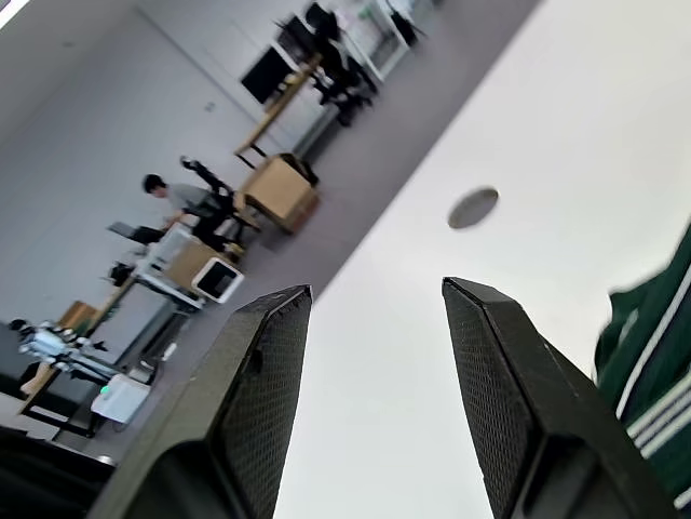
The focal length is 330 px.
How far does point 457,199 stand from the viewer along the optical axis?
40.7 cm

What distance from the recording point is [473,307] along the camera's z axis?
75 mm

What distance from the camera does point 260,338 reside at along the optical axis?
2.57 inches

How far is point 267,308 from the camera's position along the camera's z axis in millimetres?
75

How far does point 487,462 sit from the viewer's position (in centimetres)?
7.2

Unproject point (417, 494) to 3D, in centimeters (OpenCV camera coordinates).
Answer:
(4.1, 15.0, 22.7)

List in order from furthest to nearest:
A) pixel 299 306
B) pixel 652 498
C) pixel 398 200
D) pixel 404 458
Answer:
1. pixel 398 200
2. pixel 404 458
3. pixel 299 306
4. pixel 652 498

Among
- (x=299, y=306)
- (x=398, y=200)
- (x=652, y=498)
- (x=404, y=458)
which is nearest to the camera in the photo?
(x=652, y=498)

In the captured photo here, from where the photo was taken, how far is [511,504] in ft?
0.20

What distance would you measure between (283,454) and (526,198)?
0.34 meters

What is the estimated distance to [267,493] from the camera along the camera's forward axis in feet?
0.22

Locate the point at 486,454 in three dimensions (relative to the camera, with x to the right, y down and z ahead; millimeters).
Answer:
(28, 39, 73)

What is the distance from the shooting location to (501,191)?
361 millimetres

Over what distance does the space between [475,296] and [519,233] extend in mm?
270

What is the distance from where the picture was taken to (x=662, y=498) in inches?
1.70

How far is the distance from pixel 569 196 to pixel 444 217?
0.14 meters

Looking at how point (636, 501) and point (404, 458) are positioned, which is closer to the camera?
point (636, 501)

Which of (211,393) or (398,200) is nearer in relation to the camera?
(211,393)

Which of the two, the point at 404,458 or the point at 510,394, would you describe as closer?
the point at 510,394

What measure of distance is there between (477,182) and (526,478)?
38.9 centimetres

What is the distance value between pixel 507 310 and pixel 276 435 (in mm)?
56

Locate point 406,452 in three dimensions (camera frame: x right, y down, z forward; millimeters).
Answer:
(37, 135, 252)

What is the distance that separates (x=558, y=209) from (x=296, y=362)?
299 millimetres
